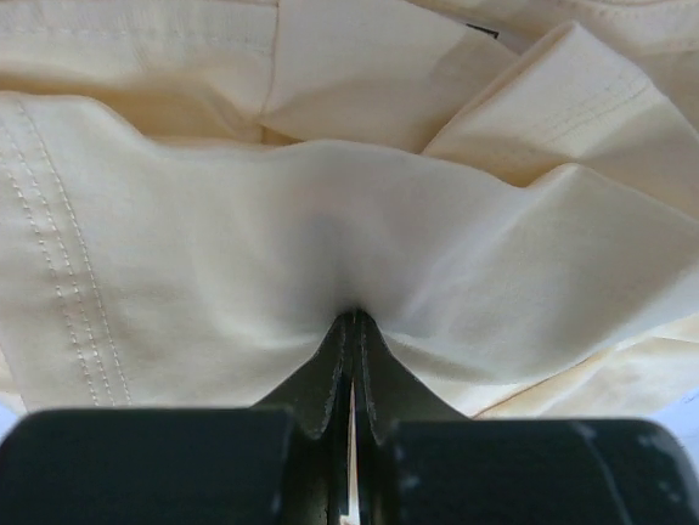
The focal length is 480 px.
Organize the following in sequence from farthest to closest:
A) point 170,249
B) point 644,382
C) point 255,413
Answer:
point 644,382 > point 170,249 > point 255,413

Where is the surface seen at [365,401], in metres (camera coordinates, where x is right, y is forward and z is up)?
(0.003, 0.082, -0.024)

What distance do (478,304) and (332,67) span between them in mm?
78

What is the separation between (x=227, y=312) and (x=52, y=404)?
6.1cm

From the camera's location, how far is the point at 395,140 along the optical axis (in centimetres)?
10.7

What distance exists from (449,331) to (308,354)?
43 mm

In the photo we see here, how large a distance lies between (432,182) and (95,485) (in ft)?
0.30

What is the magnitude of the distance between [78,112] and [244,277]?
5.3 centimetres

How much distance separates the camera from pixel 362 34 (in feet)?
0.31

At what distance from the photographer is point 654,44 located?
100 mm

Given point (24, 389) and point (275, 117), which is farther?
point (24, 389)

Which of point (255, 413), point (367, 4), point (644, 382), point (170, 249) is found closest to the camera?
point (255, 413)

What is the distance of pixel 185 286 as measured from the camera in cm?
12.6

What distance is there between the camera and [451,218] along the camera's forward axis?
11.5cm

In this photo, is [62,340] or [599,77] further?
[62,340]

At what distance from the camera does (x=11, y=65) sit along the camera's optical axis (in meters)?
0.09

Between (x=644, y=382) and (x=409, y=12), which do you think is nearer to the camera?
(x=409, y=12)

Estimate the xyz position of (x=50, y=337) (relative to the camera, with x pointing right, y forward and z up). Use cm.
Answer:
(-8.0, 12.7, -2.0)

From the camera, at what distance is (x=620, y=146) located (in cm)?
11.1

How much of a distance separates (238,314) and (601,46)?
4.21 inches

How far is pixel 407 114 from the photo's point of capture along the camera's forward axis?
10.4cm

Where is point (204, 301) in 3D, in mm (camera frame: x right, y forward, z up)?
(-39, 129, -11)

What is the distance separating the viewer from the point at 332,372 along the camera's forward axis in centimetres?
9.8
